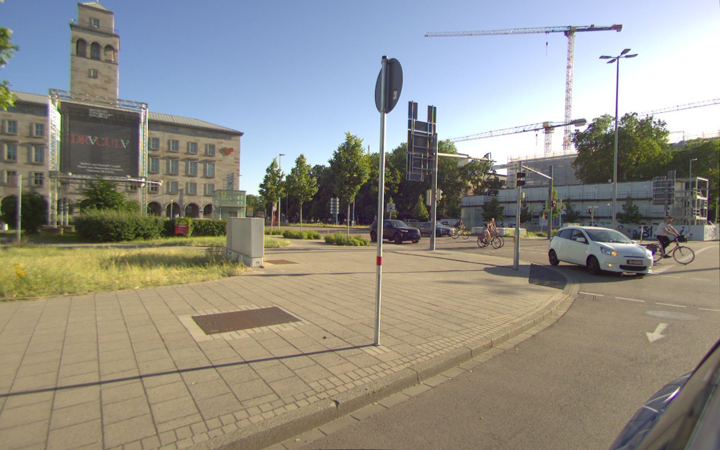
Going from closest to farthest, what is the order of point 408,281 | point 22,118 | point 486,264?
point 408,281 → point 486,264 → point 22,118

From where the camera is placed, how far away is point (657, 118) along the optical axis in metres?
68.3

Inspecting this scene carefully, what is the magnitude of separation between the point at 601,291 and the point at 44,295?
10948 mm

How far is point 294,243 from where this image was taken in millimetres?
19698

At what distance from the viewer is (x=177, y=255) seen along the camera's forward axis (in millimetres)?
10683

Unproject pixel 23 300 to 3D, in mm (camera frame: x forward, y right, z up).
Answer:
(5550, -4945, -1148)

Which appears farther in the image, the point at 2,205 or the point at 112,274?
the point at 2,205

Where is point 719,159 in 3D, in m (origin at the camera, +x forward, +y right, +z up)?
(65.26, 63.87, 10.41)

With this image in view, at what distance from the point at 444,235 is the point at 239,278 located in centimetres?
2893

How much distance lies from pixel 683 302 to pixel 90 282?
11.5 m

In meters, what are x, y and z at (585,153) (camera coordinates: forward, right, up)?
(72.82, 45.04, 12.63)

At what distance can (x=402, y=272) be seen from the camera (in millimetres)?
10231

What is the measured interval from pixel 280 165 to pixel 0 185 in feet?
196

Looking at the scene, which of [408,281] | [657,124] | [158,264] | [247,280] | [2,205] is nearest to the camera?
[247,280]

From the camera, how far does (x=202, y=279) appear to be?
7969 mm

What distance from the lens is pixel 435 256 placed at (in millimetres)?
15287

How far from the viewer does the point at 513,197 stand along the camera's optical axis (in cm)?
7663

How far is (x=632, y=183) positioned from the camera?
194 ft

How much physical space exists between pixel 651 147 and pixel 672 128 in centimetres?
1468

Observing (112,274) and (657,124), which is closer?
(112,274)

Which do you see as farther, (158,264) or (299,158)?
(299,158)

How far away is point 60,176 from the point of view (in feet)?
76.2

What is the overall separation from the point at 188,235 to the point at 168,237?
2.80 m
